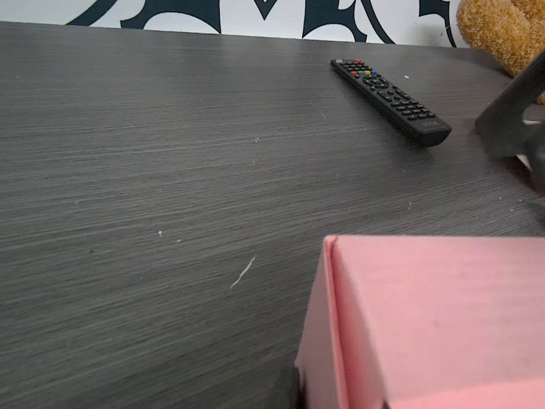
Is the spot at pixel (466,330) or is the spot at pixel (292,124) the farther one from the camera?
Answer: the spot at pixel (292,124)
Camera-wise, the spot at pixel (122,358) or the spot at pixel (491,19), which is closer?
Answer: the spot at pixel (122,358)
The spot at pixel (431,62) — depth?
Answer: about 0.452 m
Tell me the distance from the viewpoint to the spot at pixel (133,335).
Answer: about 0.158 m
Give the depth of the spot at pixel (101,281) relative to the camera.
Answer: about 0.176 m
